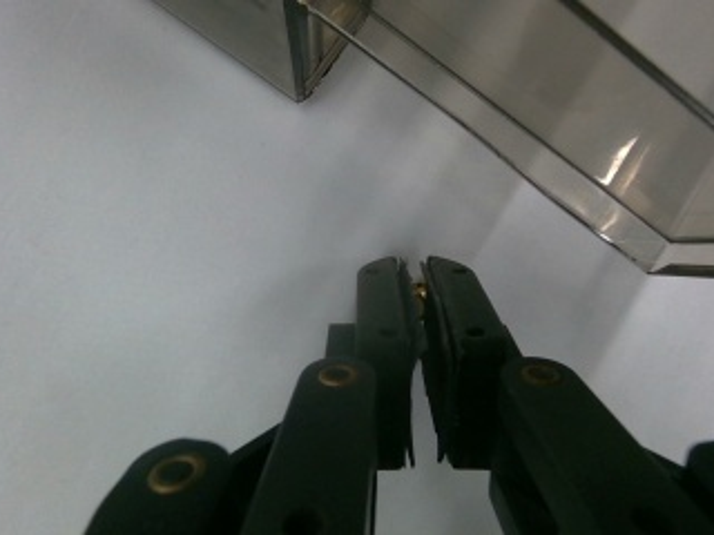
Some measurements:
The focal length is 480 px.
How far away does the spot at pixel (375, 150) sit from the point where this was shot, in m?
Around 0.111 metres.
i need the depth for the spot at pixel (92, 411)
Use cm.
Depth: 10.6 centimetres.
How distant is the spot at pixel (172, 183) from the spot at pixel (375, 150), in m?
Somewhere around 0.046 metres.
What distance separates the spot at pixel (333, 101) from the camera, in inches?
Estimated at 4.3 inches.
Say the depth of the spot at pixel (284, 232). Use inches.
That's 4.3 inches.
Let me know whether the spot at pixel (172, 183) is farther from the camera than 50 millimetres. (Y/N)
Y
